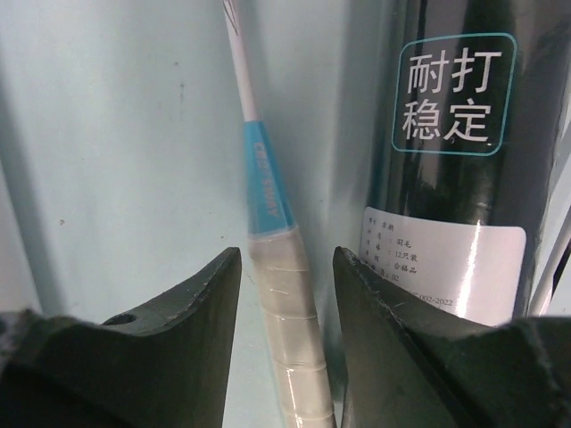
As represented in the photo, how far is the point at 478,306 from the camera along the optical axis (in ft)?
0.357

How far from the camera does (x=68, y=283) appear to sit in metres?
0.168

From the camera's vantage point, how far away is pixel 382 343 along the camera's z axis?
74 millimetres

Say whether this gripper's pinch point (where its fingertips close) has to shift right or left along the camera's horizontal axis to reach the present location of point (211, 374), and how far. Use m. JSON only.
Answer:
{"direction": "left", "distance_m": 0.020}

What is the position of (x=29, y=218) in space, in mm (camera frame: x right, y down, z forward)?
(-121, 1, 161)

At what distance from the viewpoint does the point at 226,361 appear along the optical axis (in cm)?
11.7

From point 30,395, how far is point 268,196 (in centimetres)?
10.5

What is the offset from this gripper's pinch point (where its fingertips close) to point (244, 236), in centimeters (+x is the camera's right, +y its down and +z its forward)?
(-2.0, -0.7, 1.7)

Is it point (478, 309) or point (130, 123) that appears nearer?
point (478, 309)

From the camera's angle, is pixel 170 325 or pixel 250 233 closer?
pixel 170 325

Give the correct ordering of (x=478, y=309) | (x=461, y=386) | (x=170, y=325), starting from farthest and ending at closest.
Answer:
1. (x=478, y=309)
2. (x=170, y=325)
3. (x=461, y=386)

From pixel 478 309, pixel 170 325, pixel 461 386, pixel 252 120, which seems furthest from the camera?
pixel 252 120

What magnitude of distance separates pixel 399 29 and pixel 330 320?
0.130 meters

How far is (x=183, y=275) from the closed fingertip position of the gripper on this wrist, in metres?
0.055

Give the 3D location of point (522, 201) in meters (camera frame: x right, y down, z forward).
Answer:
(0.067, -0.004, 0.099)

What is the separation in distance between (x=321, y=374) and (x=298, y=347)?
0.060 ft

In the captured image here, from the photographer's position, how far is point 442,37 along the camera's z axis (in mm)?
99

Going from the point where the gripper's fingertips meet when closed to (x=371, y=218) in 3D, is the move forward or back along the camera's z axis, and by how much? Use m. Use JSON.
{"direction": "back", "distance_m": 0.022}

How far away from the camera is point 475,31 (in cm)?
9.4

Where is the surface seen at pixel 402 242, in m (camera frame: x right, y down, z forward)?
(0.037, 0.009, 0.115)

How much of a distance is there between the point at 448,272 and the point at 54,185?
16.8 centimetres

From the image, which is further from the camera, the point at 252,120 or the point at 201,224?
the point at 201,224

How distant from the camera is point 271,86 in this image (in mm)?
154

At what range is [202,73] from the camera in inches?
5.98

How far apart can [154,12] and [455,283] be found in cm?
15.7

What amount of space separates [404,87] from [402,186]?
3.2 cm

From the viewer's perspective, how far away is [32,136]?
15.4 cm
